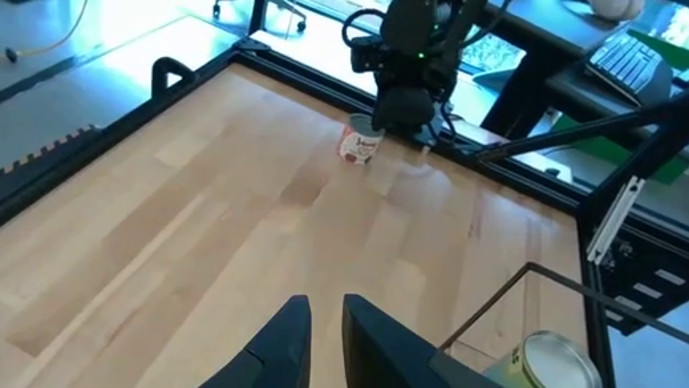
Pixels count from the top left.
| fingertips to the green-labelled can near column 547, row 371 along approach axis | 20 centimetres. |
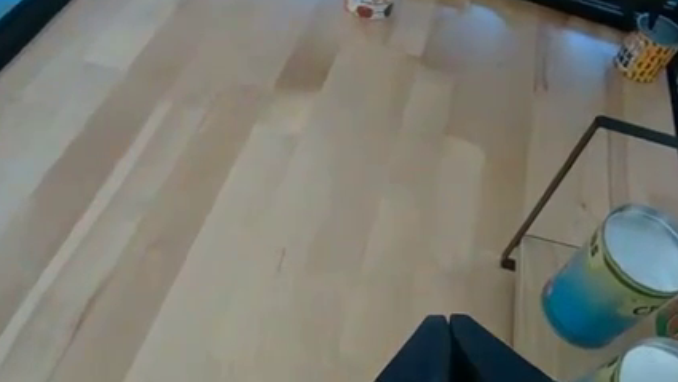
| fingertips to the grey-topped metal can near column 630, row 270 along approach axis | 21 centimetres. |
